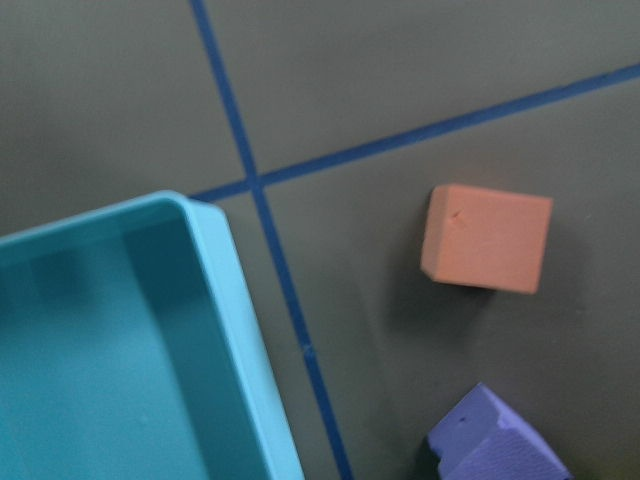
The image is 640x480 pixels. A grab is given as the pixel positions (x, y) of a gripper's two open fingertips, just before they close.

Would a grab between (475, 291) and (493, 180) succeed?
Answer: Yes

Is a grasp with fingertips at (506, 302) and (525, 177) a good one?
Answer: Yes

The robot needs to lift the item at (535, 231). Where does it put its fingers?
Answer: [[470, 293], [491, 177]]

